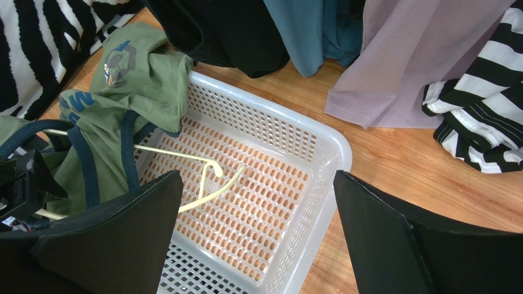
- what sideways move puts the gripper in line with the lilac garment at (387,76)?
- 140 millimeters right
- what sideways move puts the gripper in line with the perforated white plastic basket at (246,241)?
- 17 millimeters left
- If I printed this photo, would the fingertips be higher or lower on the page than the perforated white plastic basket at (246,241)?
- higher
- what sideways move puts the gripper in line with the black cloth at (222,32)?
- 38 millimeters left
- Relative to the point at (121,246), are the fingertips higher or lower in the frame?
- higher
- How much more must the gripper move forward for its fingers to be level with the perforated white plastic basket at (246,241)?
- roughly 58 millimeters
